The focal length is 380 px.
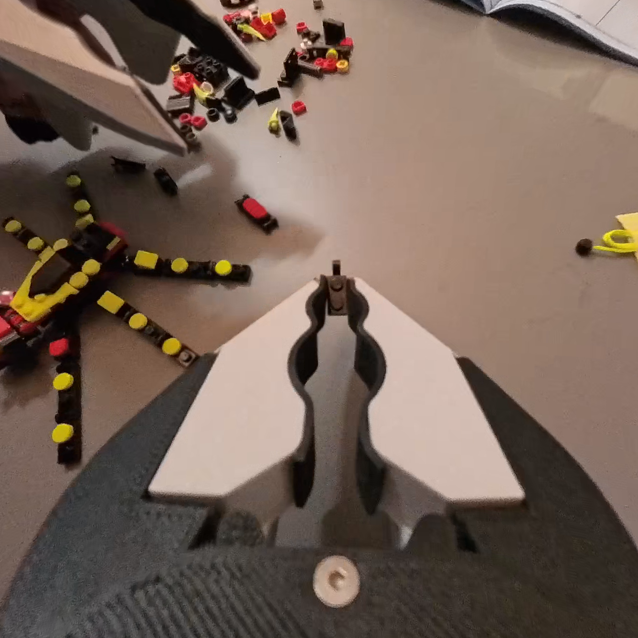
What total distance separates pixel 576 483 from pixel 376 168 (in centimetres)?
18.9

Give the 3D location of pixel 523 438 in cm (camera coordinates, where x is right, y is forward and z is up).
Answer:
(4.0, 7.2, -2.3)

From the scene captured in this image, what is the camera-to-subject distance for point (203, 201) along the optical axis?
226 millimetres

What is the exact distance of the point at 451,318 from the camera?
17.3 cm

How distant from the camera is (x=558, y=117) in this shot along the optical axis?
207 millimetres

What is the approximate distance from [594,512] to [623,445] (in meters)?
0.110

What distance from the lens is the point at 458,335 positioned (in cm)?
16.9

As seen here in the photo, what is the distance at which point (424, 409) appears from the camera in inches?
3.11

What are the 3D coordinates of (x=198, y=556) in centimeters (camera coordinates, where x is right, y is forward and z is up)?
(-1.6, 5.4, -3.2)

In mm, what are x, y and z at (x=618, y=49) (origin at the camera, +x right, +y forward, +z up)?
(176, 213, 158)

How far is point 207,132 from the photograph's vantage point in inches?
9.82

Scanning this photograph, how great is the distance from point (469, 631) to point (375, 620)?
11 mm

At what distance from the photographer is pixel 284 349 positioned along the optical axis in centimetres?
9.6

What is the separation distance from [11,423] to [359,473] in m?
0.165

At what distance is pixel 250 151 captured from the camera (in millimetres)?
237

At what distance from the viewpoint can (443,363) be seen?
9.1cm
